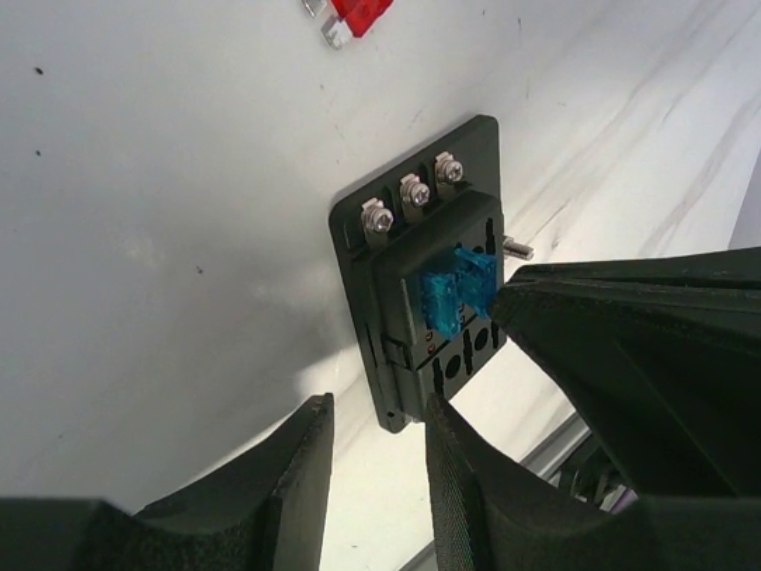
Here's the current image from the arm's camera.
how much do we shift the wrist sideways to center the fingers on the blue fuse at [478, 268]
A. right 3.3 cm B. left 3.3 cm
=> A
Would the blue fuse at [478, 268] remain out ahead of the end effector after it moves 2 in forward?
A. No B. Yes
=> A
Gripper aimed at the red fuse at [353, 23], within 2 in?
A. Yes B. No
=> B
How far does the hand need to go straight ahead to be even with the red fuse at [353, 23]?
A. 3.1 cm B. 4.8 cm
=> B
